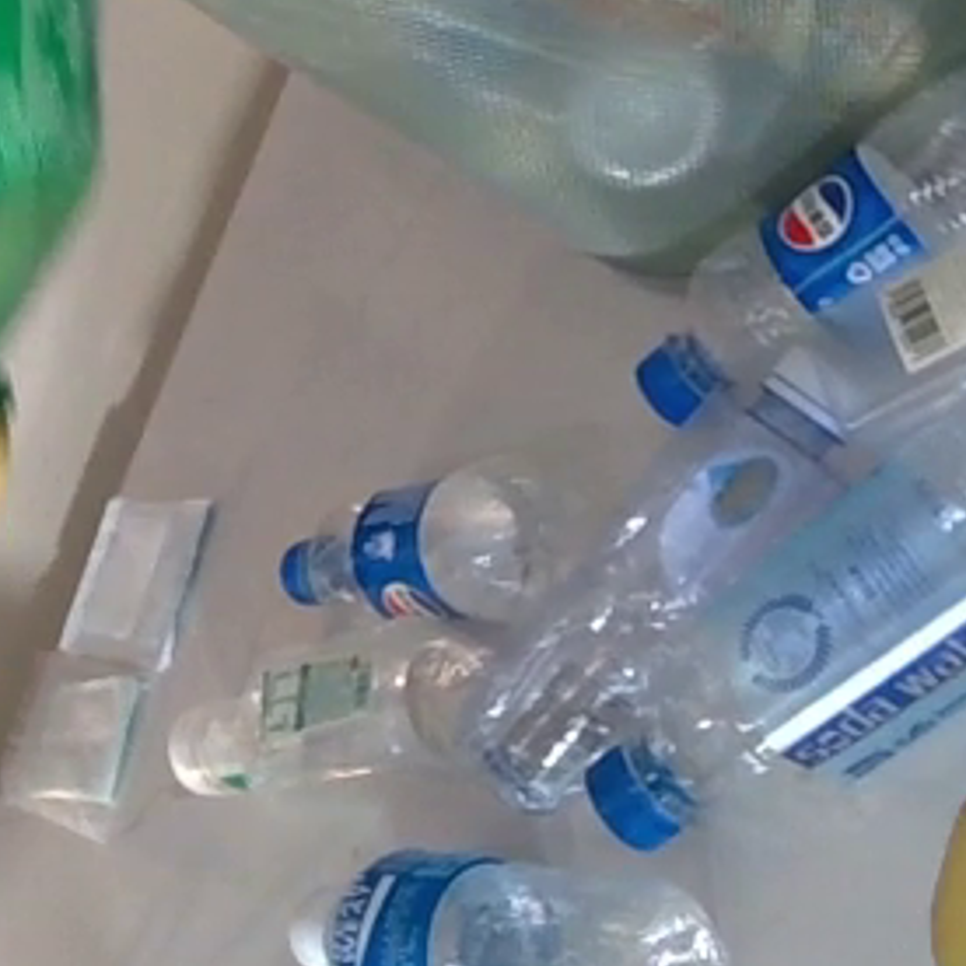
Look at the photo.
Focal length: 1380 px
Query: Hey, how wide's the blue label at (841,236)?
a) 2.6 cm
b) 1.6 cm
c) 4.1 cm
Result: c
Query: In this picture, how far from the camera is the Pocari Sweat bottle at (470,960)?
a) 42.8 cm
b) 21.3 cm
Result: a
